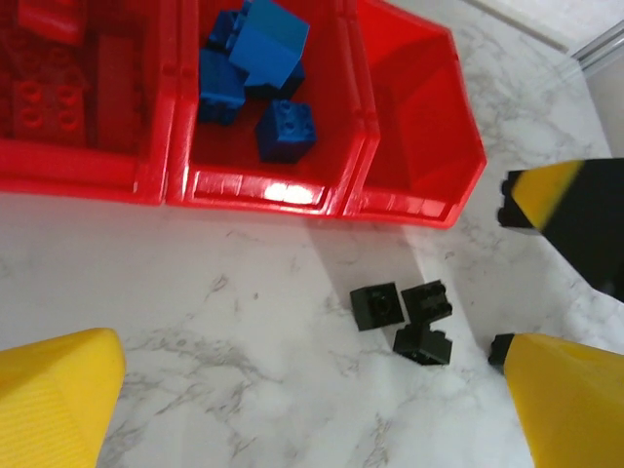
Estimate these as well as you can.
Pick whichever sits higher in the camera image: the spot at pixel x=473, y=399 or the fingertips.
the fingertips

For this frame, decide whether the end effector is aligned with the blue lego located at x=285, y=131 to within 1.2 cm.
no

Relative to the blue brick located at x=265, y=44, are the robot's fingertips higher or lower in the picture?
lower

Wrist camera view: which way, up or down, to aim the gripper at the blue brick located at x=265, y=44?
up

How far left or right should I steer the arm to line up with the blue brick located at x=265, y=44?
3.2 cm left

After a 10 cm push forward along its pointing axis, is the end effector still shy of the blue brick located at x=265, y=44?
yes

